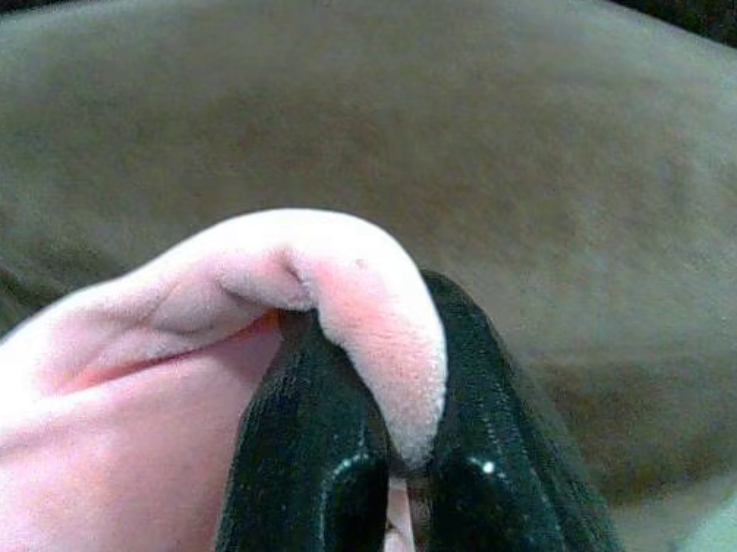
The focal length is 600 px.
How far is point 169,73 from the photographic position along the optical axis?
315 millimetres

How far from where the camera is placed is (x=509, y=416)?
0.063 metres

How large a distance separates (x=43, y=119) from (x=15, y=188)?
1.81 inches

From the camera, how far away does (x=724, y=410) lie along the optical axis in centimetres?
28.9

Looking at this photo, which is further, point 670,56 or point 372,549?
point 670,56

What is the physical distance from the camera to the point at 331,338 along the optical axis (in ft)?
0.228

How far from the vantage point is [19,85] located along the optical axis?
327 millimetres

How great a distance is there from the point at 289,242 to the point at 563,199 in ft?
0.661

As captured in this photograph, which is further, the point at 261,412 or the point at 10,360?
the point at 10,360

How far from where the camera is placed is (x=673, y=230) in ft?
0.836

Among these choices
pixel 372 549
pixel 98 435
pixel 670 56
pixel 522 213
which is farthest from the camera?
pixel 670 56

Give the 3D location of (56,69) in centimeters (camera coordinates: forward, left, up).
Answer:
(33.2, 18.5, 12.2)

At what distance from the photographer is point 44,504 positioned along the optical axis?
0.097 meters

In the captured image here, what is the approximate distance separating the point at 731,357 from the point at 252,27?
12.21 inches

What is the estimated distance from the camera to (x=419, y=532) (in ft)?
0.222

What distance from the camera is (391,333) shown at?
67mm

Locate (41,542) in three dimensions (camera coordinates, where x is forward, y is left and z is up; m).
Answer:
(0.095, 0.053, -0.043)

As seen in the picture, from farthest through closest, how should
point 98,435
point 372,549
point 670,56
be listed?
1. point 670,56
2. point 98,435
3. point 372,549

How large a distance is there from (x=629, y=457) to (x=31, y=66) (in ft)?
1.311

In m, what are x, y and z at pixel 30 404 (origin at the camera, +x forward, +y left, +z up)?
(0.100, 0.059, -0.022)

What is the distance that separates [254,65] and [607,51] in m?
0.200

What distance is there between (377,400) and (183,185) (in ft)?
0.726

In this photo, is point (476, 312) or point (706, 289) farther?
point (706, 289)
